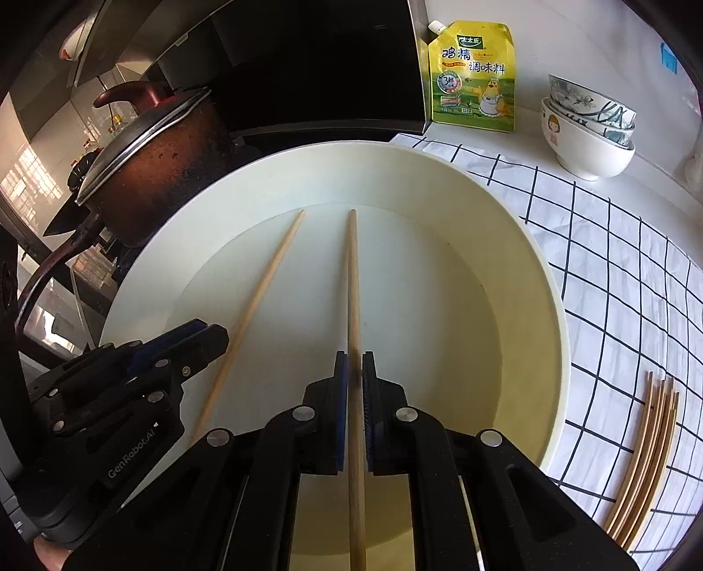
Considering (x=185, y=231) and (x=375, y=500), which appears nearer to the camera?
(x=375, y=500)

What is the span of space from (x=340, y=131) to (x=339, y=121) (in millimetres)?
27

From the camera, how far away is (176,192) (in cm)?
19.1

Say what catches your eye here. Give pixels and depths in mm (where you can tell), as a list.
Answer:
- brown lidded pot (150, 153): 151 mm
- yellow seasoning pouch (474, 72)
- checked cloth (615, 246)
- large cream basin (548, 281): 89 mm

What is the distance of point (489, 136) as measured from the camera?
0.29 metres

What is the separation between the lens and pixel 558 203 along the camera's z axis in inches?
7.79

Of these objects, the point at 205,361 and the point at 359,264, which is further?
the point at 359,264

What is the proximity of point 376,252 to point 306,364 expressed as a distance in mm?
89

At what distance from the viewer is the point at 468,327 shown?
0.15 meters

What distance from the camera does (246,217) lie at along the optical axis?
223 millimetres

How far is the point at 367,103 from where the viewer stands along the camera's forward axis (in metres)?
0.32

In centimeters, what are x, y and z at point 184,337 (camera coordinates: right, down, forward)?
(-9.4, 2.1, 12.8)

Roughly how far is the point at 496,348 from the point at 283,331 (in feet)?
0.43

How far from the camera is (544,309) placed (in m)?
0.09

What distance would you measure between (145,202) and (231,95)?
381 millimetres

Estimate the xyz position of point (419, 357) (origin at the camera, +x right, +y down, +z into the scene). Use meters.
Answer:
(0.037, 0.032, 0.145)

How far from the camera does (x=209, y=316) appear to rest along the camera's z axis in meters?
0.19

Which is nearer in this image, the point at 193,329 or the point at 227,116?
the point at 193,329
